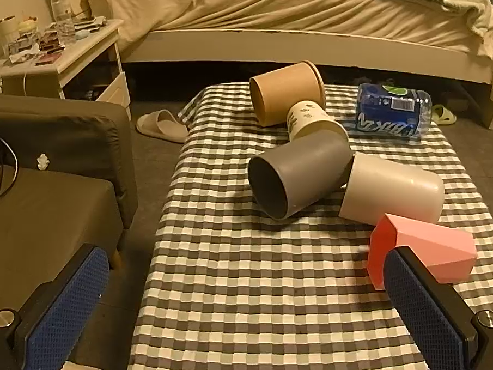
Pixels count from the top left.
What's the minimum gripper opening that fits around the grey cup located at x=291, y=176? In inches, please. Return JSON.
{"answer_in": 2.6}
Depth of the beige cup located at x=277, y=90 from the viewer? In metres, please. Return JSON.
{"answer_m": 0.448}
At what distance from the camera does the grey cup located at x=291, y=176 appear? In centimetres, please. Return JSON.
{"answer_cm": 31.9}
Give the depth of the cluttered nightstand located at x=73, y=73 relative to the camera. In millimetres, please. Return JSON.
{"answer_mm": 948}
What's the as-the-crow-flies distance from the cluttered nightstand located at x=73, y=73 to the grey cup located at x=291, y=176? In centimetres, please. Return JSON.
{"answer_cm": 90.6}
